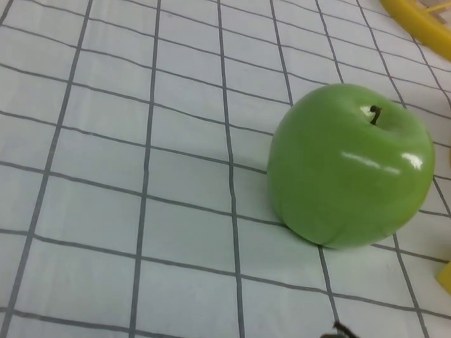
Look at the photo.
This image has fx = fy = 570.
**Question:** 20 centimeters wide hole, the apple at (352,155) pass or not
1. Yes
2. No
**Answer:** 1.

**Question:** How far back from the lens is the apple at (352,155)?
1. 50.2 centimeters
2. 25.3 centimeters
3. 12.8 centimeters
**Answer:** 2.

